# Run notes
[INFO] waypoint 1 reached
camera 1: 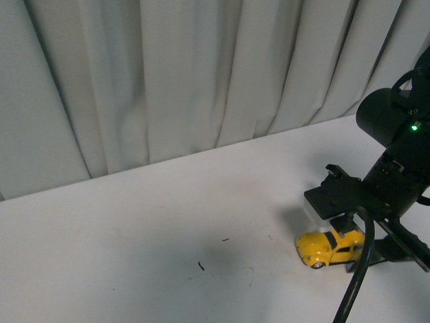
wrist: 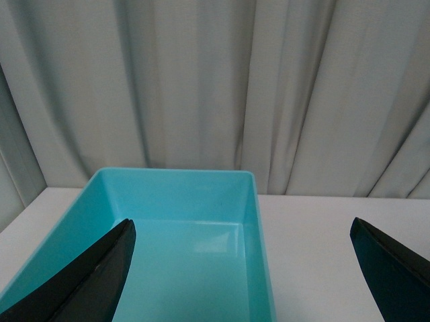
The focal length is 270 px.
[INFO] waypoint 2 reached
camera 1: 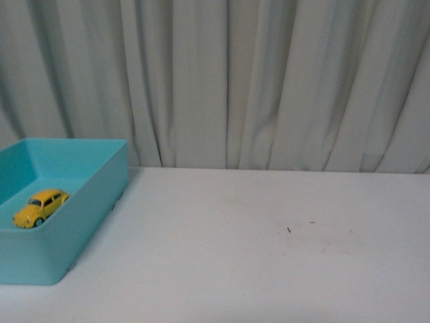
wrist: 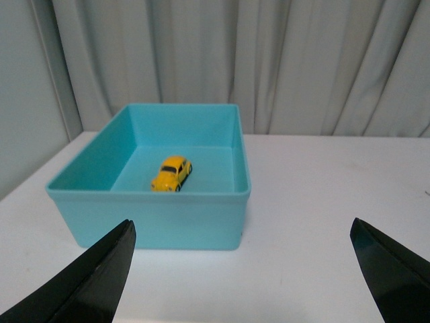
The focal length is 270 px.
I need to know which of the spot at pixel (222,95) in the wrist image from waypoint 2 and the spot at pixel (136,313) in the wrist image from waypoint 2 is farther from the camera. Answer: The spot at pixel (222,95) in the wrist image from waypoint 2
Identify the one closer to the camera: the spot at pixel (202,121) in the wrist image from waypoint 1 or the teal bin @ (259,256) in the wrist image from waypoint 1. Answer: The teal bin @ (259,256) in the wrist image from waypoint 1
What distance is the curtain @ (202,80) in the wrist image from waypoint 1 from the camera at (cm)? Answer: 39.6 cm
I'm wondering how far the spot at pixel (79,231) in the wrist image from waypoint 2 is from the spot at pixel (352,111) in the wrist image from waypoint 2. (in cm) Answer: 62.2 cm
